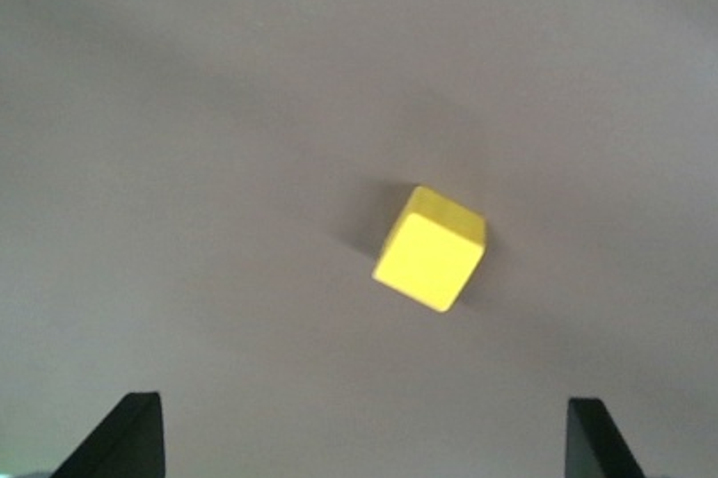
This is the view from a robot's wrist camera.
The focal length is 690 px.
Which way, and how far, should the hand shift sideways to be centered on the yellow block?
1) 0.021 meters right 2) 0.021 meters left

1

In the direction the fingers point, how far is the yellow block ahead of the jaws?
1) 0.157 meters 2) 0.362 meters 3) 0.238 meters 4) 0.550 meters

3

